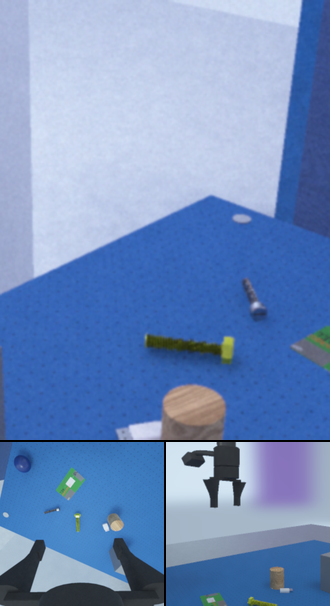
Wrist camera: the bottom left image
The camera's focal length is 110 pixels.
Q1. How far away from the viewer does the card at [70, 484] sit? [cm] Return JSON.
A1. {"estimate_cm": 33.2}

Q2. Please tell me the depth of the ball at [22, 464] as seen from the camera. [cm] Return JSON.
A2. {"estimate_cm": 26.8}

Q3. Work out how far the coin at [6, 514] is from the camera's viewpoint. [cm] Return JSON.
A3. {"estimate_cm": 38.1}

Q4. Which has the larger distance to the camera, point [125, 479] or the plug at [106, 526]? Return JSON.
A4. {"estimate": "plug at [106, 526]"}

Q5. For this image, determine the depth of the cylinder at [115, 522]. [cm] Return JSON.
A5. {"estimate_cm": 33.8}

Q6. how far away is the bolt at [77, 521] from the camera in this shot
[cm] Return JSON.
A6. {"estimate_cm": 38.2}

